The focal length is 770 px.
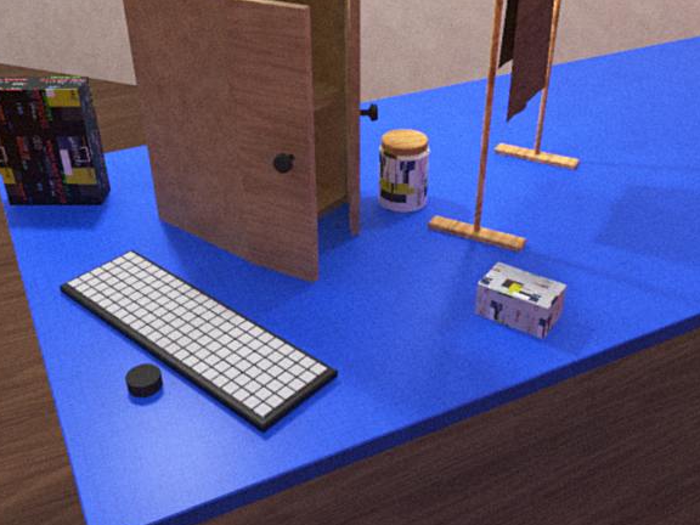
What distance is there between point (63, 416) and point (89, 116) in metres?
0.571

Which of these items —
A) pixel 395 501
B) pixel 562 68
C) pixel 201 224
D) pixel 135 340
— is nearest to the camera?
pixel 135 340

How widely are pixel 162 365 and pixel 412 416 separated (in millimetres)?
334

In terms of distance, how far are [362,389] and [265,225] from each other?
311 mm

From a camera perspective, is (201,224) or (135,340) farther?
(201,224)

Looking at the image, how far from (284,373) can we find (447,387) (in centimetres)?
20.5

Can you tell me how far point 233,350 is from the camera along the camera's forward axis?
1.008 metres

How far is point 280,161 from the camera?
103.4cm

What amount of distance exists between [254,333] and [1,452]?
1216 mm

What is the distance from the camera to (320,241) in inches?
49.68

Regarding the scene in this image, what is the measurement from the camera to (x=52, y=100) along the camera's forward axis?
1256 mm

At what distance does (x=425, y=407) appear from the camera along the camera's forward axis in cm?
94.3

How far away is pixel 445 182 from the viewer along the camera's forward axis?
4.685ft

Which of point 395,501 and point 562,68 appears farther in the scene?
point 562,68

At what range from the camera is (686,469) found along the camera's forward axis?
6.125 ft

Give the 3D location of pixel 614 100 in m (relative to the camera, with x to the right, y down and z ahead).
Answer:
(0.600, -0.368, 1.756)

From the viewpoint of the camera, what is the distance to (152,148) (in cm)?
124.3

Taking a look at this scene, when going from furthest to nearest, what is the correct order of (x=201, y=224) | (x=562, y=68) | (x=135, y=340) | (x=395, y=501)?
(x=562, y=68) > (x=395, y=501) > (x=201, y=224) > (x=135, y=340)

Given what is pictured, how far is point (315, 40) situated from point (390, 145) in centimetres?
20.6

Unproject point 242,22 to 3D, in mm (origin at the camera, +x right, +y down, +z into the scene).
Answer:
(-137, -306, 987)

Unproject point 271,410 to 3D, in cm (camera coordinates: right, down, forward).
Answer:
(-9.3, 17.5, 91.9)

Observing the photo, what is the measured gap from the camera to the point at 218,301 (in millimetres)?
1102

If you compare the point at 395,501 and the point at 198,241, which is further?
the point at 395,501
